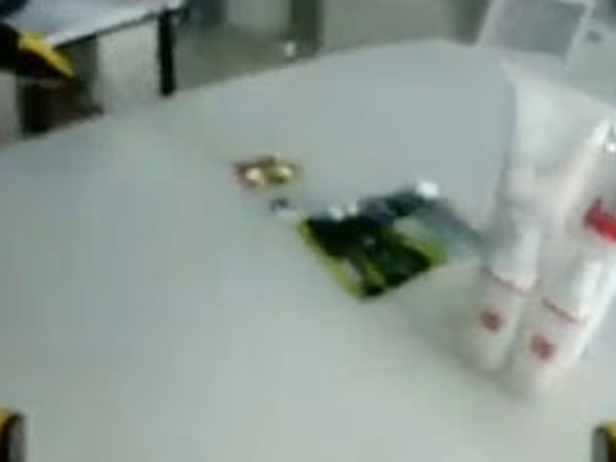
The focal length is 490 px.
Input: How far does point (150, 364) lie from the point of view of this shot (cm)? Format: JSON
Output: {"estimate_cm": 30.7}
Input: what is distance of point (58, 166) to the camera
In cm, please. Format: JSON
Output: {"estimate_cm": 52.0}
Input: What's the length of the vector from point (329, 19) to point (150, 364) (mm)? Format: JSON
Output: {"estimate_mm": 2916}
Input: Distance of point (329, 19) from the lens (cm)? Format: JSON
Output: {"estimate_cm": 284.9}
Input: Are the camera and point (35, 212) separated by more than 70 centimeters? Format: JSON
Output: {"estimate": false}
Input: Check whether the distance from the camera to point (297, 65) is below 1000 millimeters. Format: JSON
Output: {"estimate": true}
